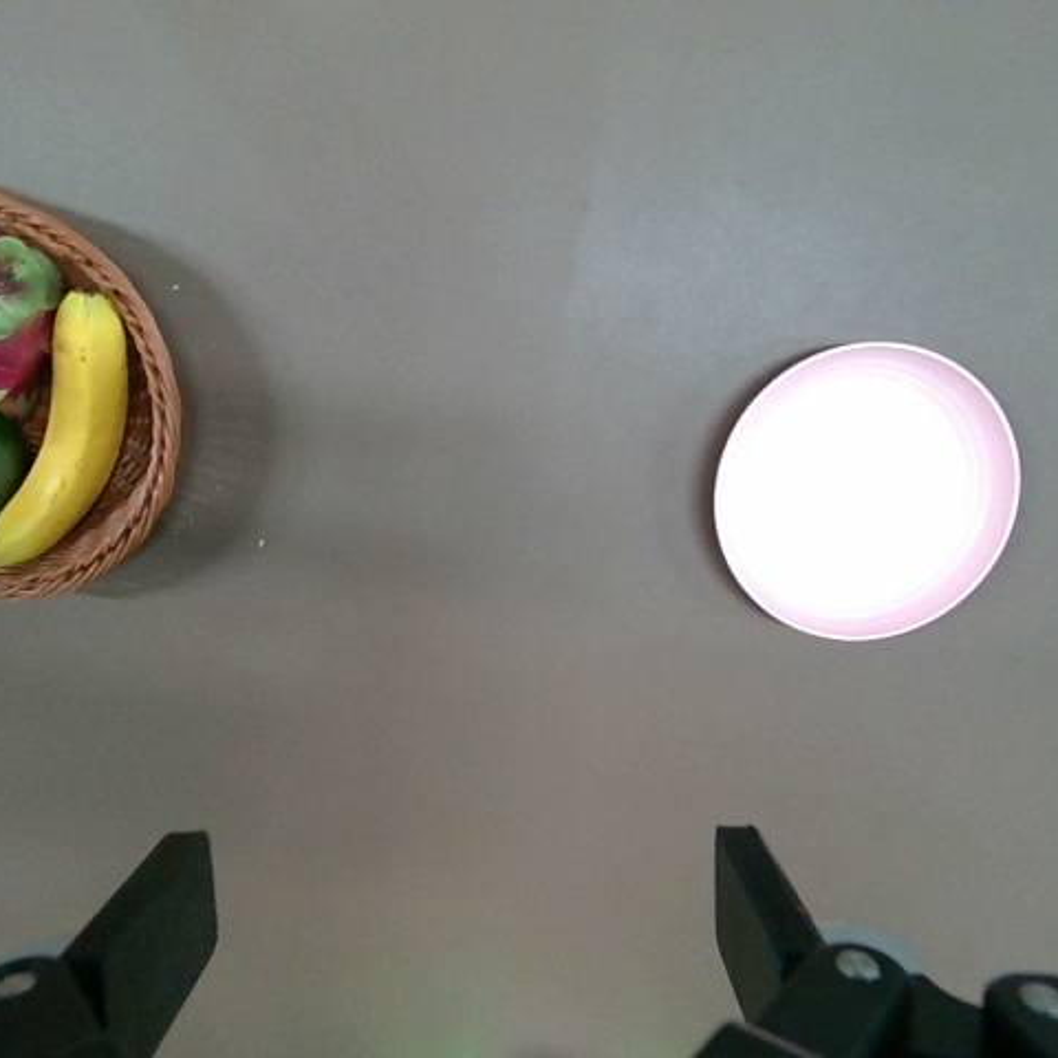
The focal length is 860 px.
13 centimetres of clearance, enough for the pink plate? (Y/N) N
